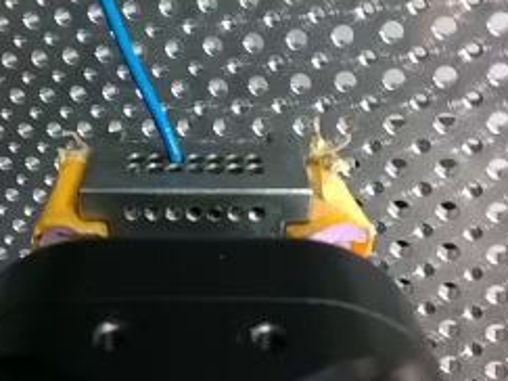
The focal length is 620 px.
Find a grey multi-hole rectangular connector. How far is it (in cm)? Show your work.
Pixel: (235, 191)
Edges: (80, 194), (308, 186)
Size in the image = √((308 − 80)² + (194 − 186)²) = 228 px
Physical size ≈ 4.3 cm
Depth = focal length × physical size / size in the image = 620 × 4.3 / 228 = 11.7 cm
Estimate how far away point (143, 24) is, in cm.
30.2
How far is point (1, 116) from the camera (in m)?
0.36
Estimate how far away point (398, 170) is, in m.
0.28
